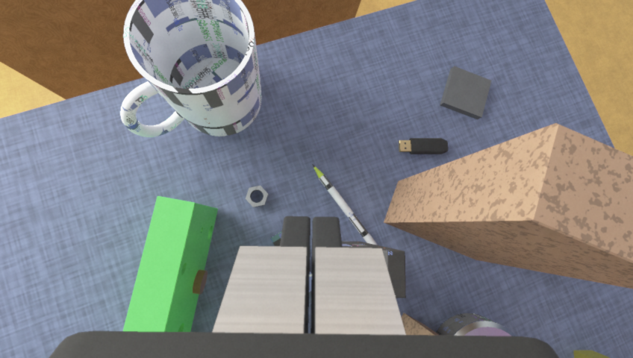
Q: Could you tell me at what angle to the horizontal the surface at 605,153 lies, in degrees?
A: 0
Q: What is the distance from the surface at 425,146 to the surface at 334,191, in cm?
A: 10.9
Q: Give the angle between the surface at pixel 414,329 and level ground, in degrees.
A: 90
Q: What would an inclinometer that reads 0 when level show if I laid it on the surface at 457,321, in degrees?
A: 90
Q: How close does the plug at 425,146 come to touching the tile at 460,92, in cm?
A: 3.8
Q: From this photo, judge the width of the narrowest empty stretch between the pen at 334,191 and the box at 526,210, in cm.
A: 2.0
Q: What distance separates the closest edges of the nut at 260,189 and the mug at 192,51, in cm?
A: 5.9
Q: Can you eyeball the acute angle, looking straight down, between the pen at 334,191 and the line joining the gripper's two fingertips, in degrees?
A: 52
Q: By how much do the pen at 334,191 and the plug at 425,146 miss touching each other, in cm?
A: 8.0
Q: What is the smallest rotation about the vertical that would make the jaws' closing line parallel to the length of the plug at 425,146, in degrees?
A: 3
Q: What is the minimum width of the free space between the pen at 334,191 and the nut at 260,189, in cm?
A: 5.3
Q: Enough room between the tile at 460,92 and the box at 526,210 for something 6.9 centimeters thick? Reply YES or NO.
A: YES
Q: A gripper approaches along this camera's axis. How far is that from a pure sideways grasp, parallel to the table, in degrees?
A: 80
